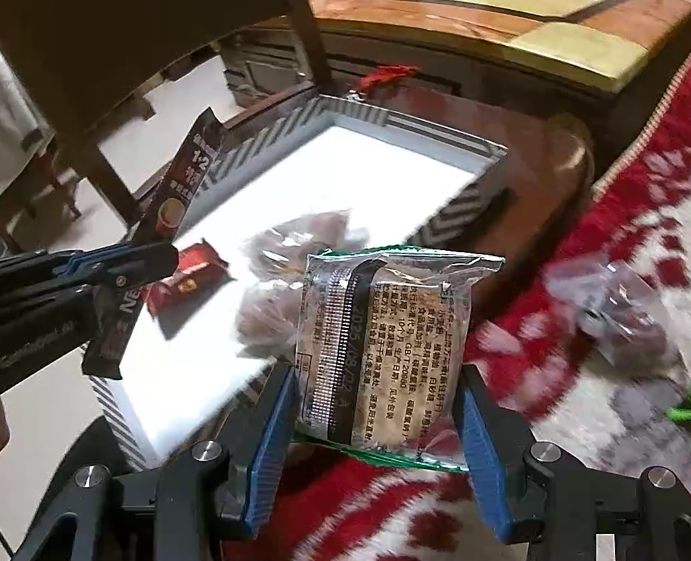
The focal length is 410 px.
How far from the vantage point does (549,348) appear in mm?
222

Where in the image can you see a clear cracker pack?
(385, 348)

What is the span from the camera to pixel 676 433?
0.159 meters

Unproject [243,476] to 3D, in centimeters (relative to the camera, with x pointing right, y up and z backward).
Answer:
(-2.1, -3.9, -7.3)

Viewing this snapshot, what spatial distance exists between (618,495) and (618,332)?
0.148 m

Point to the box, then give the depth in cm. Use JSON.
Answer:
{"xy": [464, 204], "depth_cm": 26.2}

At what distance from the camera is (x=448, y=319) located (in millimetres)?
101

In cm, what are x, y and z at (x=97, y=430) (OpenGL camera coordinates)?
(-18.0, -10.7, -23.9)

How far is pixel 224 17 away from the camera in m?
0.398

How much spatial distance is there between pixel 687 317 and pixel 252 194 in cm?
37.3

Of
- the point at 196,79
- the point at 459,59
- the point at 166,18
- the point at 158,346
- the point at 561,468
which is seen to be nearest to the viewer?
the point at 561,468

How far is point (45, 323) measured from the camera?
110 mm

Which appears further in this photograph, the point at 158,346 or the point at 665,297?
the point at 158,346

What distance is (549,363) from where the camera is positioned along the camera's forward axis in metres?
0.214

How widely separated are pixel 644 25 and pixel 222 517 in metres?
0.805

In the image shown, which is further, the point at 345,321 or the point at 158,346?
the point at 158,346

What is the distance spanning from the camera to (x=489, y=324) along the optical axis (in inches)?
9.77

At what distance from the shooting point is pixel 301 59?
0.505m

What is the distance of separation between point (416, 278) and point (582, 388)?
0.157 metres

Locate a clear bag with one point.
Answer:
(616,309)
